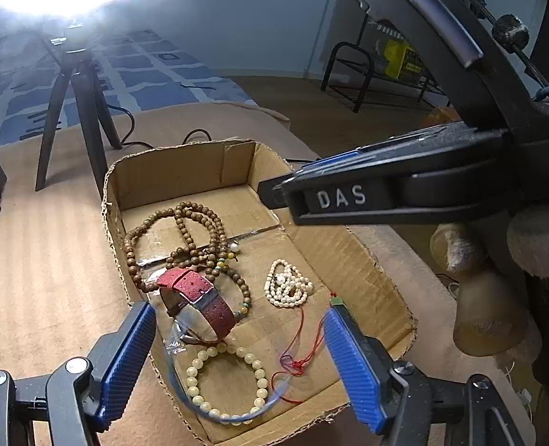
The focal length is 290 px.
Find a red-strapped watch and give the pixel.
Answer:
(196, 296)

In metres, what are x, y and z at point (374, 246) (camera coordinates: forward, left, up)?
(0.344, -0.122, -0.027)

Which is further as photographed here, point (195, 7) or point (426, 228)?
point (195, 7)

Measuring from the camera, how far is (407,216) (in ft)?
0.252

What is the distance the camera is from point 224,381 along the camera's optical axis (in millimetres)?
189

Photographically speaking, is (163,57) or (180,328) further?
(163,57)

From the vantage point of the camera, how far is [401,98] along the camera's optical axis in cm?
232.4

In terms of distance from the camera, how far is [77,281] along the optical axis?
0.704 feet

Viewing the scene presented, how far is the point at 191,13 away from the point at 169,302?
163.8cm

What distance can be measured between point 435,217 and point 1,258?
13.41 inches

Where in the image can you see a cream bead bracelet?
(227, 381)

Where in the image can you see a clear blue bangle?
[184,393]

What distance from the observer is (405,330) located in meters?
0.198

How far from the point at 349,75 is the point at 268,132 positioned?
2026 millimetres

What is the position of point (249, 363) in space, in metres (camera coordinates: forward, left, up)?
(0.201, 0.017, -0.104)

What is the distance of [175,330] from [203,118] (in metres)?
0.369

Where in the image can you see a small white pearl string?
(286, 286)

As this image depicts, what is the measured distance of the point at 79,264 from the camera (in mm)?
227

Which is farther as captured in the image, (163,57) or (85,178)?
(163,57)

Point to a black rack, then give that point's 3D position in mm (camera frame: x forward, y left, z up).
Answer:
[370,70], at (1484, -580, 882)

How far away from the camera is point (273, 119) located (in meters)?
0.539

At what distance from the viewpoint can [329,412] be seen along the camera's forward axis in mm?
136

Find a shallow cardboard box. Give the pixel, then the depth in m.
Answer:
(370, 265), 0.234 m
